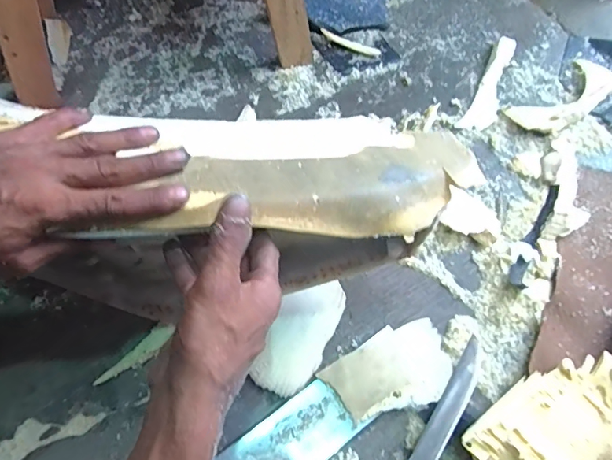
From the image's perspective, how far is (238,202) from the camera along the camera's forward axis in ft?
0.96

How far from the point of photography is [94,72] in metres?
0.74

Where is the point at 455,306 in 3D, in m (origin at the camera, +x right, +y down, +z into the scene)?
(0.193, 0.099, 0.586)

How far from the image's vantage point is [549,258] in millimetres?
605

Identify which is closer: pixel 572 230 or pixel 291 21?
pixel 572 230

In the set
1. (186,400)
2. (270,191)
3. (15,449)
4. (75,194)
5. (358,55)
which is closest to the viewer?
(186,400)

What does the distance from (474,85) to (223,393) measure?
2.248ft

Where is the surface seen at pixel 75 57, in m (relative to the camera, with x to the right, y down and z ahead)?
(-0.380, -0.284, 0.750)

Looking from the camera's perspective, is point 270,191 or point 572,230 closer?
point 270,191

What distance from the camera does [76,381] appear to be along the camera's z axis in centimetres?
52.3

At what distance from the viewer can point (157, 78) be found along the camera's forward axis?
29.21 inches

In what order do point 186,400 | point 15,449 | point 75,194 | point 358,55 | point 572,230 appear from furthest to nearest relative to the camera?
1. point 358,55
2. point 572,230
3. point 15,449
4. point 75,194
5. point 186,400

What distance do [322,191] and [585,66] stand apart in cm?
66.9

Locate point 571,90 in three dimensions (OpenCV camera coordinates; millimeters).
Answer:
(442, -232, 756)

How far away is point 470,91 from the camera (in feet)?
2.47

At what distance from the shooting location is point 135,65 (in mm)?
750

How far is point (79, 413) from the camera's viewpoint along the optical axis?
20.11 inches

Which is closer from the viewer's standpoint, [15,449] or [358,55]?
[15,449]

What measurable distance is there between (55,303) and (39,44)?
34.5 centimetres

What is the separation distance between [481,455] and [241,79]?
0.62 m

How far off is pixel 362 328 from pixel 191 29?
592 mm

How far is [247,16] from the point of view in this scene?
82.0cm

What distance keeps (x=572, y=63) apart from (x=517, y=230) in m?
0.36
